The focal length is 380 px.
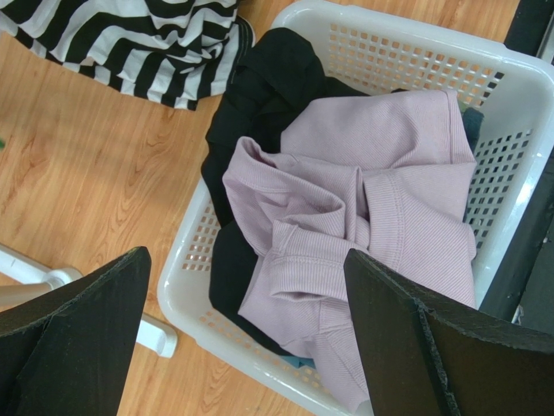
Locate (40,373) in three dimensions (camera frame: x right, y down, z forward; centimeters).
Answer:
(-4.5, 3.2, 6.7)

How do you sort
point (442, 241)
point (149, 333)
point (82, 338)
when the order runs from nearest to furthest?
point (82, 338) → point (442, 241) → point (149, 333)

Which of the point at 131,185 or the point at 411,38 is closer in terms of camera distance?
the point at 411,38

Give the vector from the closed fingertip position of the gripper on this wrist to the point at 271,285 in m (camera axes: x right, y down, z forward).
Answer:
(0.008, 0.035, 0.119)

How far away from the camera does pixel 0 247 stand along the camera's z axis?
523 mm

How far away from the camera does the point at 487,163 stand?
37.6 centimetres

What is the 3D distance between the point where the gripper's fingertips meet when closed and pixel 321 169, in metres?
0.151

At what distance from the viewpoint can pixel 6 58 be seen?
1.856 feet

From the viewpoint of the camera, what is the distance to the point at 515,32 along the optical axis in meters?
0.431

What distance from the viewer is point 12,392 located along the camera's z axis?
0.059m

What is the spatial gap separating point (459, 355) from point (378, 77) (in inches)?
15.10

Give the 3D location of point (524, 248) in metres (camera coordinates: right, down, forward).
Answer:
(0.254, 0.042, 0.403)

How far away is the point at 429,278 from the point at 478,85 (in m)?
0.201

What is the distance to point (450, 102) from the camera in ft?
1.082

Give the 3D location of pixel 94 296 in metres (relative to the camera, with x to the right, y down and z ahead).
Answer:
(-0.047, 0.023, 0.092)

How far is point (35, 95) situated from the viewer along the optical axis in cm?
54.8

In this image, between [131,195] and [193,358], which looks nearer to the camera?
[193,358]

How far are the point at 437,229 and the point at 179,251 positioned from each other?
22.9 centimetres

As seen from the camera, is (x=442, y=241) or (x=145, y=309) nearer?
(x=442, y=241)

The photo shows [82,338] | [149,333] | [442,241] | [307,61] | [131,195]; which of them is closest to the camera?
[82,338]

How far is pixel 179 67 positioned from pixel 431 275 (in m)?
0.359

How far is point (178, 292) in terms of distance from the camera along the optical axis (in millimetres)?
367

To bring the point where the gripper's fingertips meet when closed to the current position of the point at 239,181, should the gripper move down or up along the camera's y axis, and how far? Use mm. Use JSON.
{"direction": "up", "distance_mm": 42}

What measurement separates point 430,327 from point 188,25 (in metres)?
0.398

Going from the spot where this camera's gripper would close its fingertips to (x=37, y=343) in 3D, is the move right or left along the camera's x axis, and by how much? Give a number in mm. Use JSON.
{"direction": "left", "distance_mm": 33}

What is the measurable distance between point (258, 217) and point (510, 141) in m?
0.239

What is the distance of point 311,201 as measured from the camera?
11.11 inches
